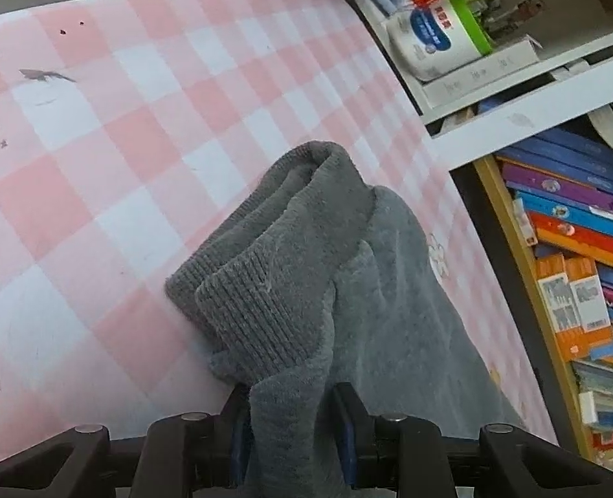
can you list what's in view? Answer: ribbed fabric item, checked cloth, shelves, books, boxes, a tub, gripper fingers
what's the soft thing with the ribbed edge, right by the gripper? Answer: a piece of knitted clothing or fabric
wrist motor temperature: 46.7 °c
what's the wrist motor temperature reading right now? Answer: the wrist motor is reading 46.7 °c.
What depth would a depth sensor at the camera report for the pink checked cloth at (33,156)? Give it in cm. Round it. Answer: 13cm
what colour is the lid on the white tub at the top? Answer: the lid on the tub is green.
